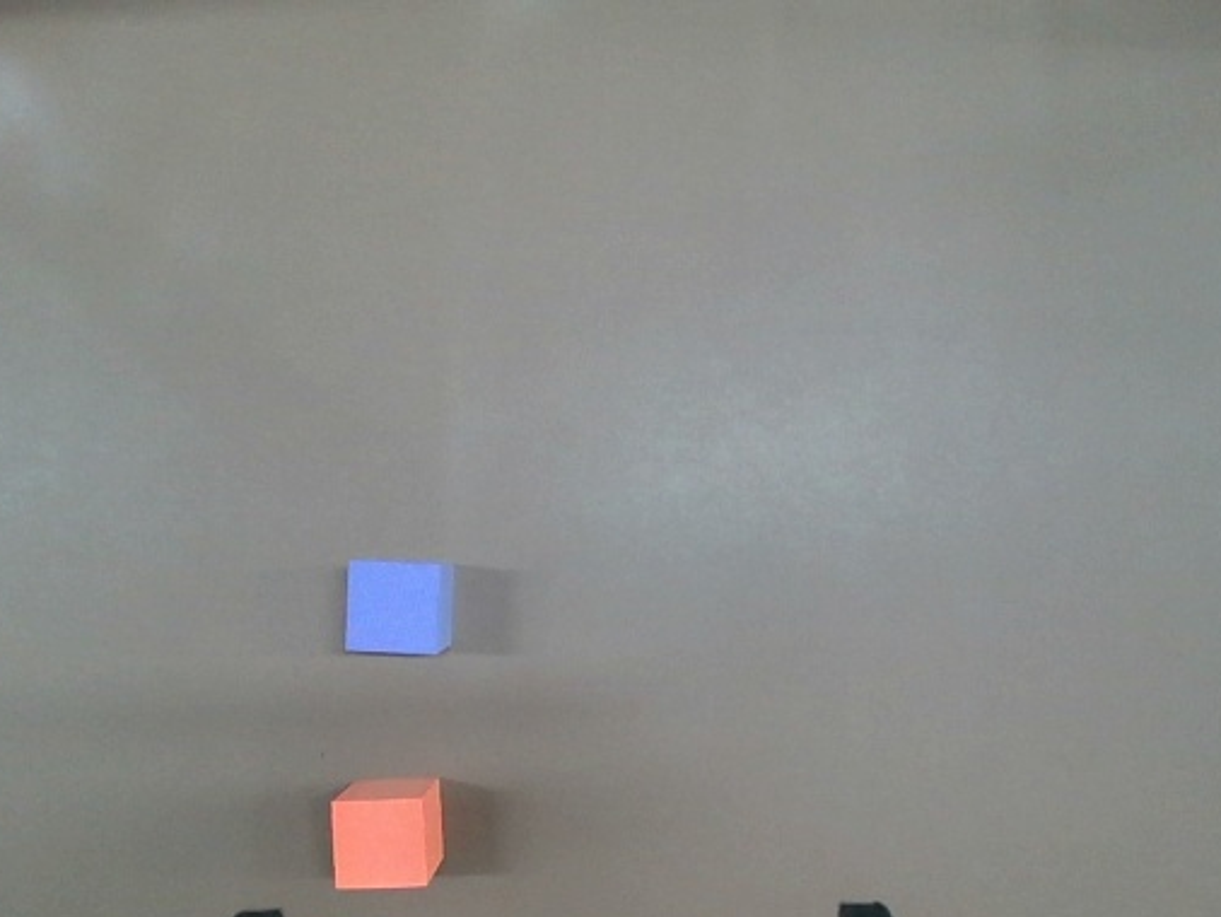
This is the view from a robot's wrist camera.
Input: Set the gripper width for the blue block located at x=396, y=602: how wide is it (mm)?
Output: 68
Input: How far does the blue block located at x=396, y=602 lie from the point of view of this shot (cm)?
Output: 62.1
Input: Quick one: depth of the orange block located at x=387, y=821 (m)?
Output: 0.625
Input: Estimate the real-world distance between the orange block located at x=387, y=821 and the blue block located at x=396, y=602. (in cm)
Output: 14.8
